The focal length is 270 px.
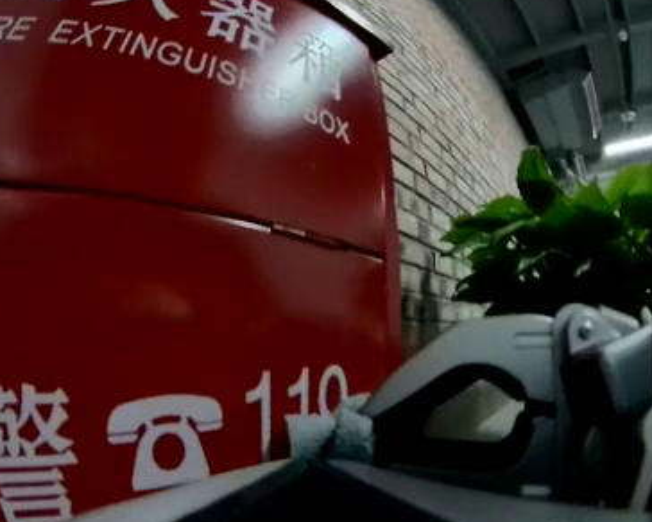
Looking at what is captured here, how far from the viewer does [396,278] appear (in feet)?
0.644

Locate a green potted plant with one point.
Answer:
(599,239)

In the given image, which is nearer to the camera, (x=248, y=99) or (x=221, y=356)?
(x=221, y=356)

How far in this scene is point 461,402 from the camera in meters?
0.607

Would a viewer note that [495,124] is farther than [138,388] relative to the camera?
Yes

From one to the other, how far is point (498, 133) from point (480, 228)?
153.7 cm

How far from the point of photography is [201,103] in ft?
0.396

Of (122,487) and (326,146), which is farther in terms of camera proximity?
(326,146)

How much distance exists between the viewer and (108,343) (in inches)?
2.99

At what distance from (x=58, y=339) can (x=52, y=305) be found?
0.012 meters

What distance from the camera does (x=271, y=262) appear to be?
0.129 m

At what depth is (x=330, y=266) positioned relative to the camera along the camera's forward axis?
154 millimetres

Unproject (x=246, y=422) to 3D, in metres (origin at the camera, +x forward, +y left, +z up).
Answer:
(0.102, 0.035, -0.071)

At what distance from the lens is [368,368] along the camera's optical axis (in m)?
0.160

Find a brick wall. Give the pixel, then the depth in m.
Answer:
(446, 106), 0.962 m

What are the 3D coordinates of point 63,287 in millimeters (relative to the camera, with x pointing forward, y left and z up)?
(70, 91, -4)

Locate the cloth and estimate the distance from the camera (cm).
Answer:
(341, 431), 11.3 cm

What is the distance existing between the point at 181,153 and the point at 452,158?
93.7 cm

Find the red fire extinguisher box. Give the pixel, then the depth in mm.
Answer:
(106, 286), 80 mm

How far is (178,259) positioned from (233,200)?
0.126 feet

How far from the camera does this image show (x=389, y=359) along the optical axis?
175mm
